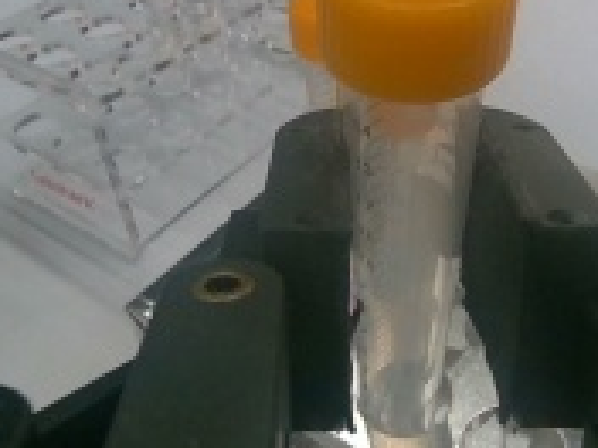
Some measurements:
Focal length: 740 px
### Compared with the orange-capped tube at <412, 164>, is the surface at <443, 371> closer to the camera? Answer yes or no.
no

